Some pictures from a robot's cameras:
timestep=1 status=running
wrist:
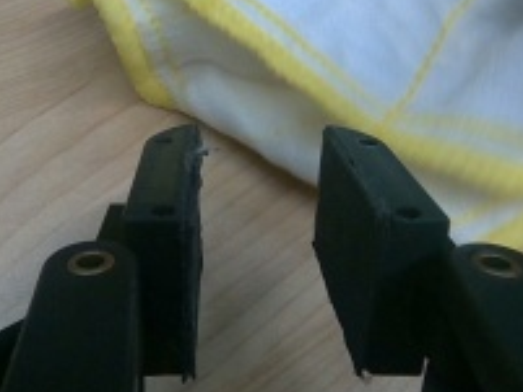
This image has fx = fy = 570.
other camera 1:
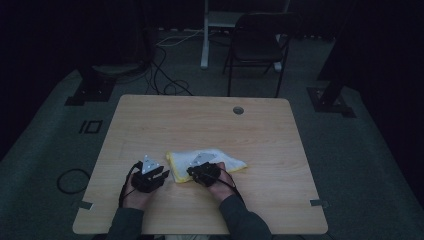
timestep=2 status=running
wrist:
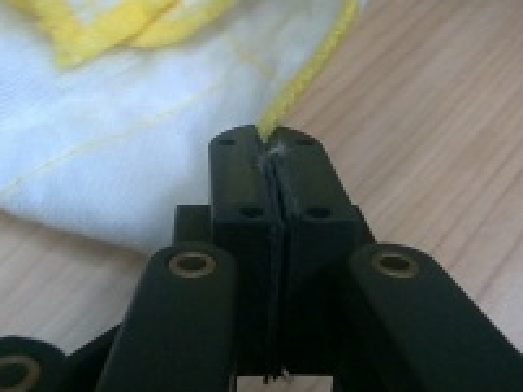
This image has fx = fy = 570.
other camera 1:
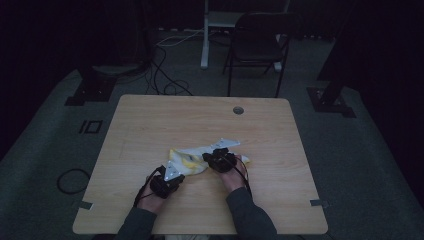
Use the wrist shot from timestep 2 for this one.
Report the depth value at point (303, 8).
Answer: 11.8 centimeters
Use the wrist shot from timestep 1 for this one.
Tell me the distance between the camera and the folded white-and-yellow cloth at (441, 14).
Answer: 12.8 centimeters
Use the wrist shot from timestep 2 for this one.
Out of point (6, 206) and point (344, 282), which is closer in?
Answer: point (344, 282)
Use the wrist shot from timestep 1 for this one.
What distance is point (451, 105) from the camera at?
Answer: 11.7 centimeters
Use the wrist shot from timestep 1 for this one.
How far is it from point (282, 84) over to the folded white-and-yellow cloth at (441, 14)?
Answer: 4.3 centimeters
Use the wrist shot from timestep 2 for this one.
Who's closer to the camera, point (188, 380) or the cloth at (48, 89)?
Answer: point (188, 380)
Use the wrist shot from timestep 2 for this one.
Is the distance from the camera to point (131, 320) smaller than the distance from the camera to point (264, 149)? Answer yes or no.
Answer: yes
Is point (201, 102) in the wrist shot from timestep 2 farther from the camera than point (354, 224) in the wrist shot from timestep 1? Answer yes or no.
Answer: yes
